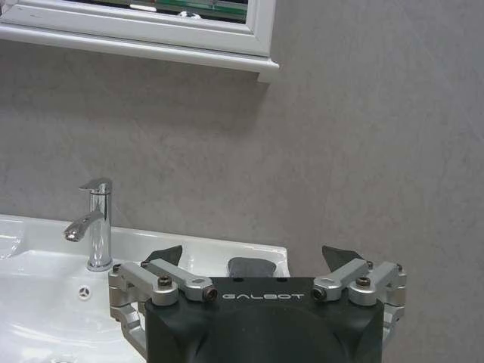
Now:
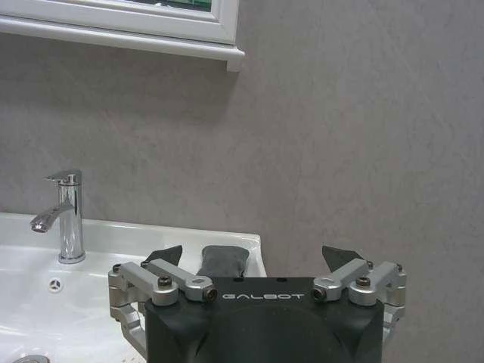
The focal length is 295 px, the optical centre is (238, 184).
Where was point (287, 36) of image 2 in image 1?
[319, 47]
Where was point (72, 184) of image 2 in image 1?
[102, 193]
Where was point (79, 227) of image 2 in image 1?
[107, 234]
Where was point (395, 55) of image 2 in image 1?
[431, 66]
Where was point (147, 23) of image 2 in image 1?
[182, 35]
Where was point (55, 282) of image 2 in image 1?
[84, 290]
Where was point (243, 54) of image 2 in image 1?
[277, 66]
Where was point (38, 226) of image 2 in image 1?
[72, 235]
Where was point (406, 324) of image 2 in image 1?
[437, 346]
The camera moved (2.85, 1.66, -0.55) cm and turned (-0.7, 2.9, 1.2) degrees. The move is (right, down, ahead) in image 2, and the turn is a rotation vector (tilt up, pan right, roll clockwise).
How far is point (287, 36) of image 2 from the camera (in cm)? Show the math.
Match in image 1: (319, 47)
Lens distortion: small
Without the rotation = (319, 47) rotated by (0.7, -2.9, -1.2) degrees = (301, 43)
Shift in x = 301 − 287 = 14 px
Pixels from centre = 301 − 238 = 63 px
Depth = (focal length × move right − pixels from centre × move ahead) / shift = (295 × 2.85 − 63 × (-0.55)) / 14 = (840.75 − (-34.65)) / 14 = 875.4 / 14 = 62.5 cm
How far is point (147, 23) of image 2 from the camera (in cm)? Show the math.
Match in image 1: (182, 35)
Lens distortion: small
Without the rotation = (182, 35) rotated by (0.7, -2.9, -1.2) degrees = (163, 30)
Shift in x = 163 − 147 = 16 px
Pixels from centre = 163 − 238 = -75 px
Depth = (focal length × move right − pixels from centre × move ahead) / shift = (295 × 2.85 − (-75) × (-0.55)) / 16 = (840.75 − 41.25) / 16 = 799.5 / 16 = 50.0 cm
